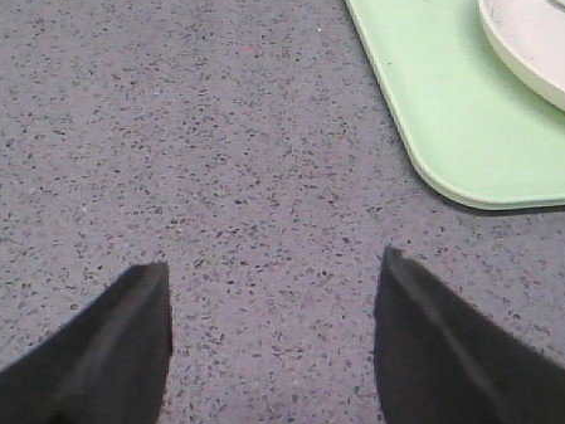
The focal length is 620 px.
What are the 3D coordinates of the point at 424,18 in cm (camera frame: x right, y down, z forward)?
(9.3, -12.6, 39.5)

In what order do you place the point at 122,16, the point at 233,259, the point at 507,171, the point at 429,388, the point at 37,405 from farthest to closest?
the point at 122,16, the point at 507,171, the point at 233,259, the point at 429,388, the point at 37,405

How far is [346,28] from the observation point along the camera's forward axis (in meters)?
0.385

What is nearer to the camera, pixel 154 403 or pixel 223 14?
pixel 154 403

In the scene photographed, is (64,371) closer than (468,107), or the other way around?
(64,371)

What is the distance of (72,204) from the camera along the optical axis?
0.923ft

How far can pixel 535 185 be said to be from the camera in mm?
313

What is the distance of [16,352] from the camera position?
9.37 inches

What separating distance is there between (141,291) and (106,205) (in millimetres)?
188

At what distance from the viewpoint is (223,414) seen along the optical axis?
0.231 m

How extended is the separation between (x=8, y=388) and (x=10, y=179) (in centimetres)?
23.5

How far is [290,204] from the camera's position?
0.293 m

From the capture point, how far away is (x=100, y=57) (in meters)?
0.346

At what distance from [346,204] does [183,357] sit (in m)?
0.106

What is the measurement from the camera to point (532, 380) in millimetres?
78

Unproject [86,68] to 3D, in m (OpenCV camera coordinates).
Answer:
(-0.110, -0.080, 0.339)

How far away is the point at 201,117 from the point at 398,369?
0.238 m

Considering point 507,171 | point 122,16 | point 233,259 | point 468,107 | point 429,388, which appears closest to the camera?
point 429,388

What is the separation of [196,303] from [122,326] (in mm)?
167

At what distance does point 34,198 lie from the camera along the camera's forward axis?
0.925 ft

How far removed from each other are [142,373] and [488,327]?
0.053 m

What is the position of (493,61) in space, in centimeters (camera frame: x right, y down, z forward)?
(12.9, -9.2, 37.3)

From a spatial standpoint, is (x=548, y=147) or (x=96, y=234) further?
(x=548, y=147)
